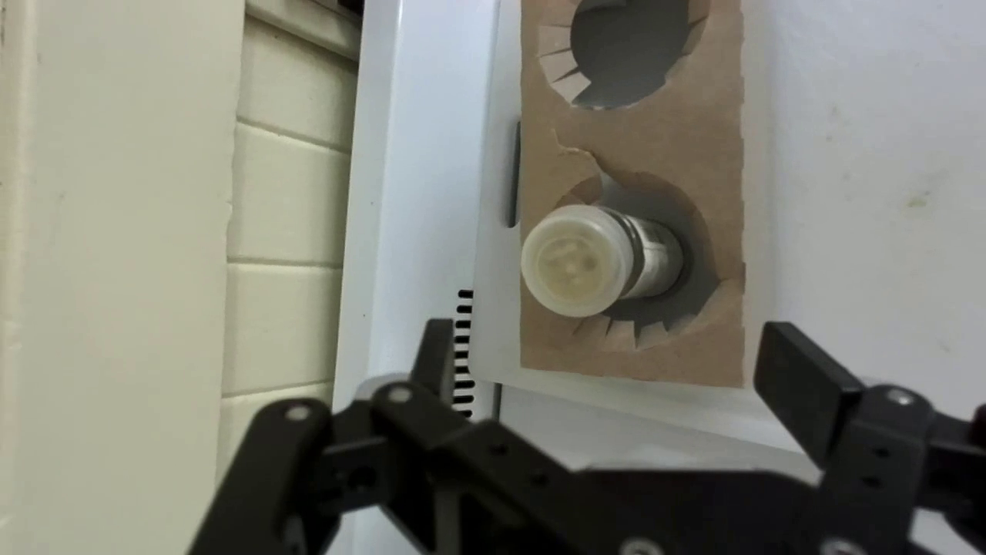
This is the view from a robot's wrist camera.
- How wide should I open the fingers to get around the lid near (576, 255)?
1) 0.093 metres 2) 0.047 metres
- 2
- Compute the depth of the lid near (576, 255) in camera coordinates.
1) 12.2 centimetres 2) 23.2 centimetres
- 2
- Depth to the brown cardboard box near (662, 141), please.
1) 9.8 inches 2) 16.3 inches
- 1
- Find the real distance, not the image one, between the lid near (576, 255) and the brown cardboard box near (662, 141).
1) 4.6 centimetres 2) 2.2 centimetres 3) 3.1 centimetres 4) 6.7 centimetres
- 4
